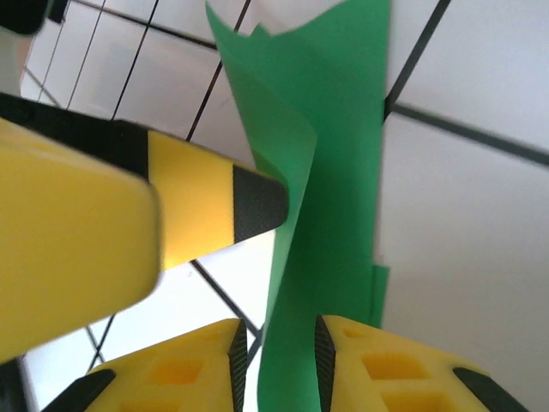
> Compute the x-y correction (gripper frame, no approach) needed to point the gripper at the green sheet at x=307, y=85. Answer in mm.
right by 11 millimeters and up by 56 millimeters
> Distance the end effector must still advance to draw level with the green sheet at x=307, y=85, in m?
roughly 0.078 meters
